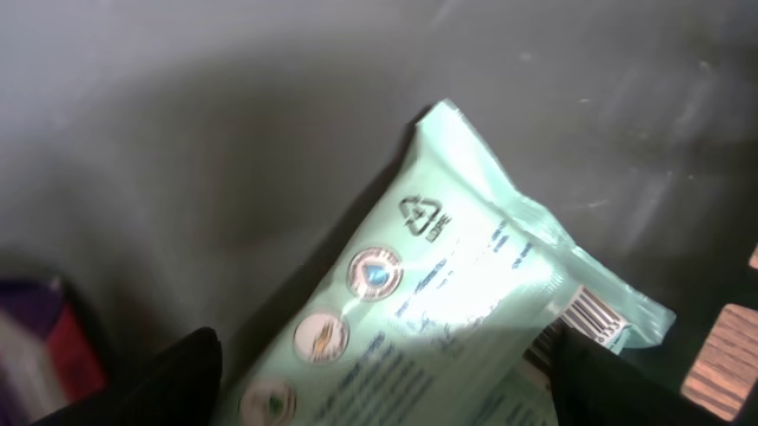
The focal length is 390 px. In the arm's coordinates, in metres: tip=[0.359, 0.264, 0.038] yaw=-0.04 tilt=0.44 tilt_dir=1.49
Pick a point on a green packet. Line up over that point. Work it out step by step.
Green packet: pixel (462, 270)
Going straight down, the gripper lands at: (376, 349)
Gap right in the image ≈ 0.020 m
Gap up in the image ≈ 0.020 m
Image right, in the arm's axes = (cos(yaw), sin(yaw)) = (cos(-0.04), sin(-0.04)) = (0.999, -0.040)
Image up, in the arm's axes = (-sin(yaw), cos(yaw)) = (0.040, 0.999)
Move = gap right × image right + gap up × image up = 0.020 × (0.999, -0.040) + 0.020 × (0.040, 0.999) = (0.021, 0.019) m
New position = tip + move = (0.359, 0.264) + (0.021, 0.019) = (0.380, 0.283) m
Distance to move = √(0.021² + 0.019²) = 0.028 m
Lined up to begin with (within 0.02 m)? 0.028 ≥ 0.02, so no
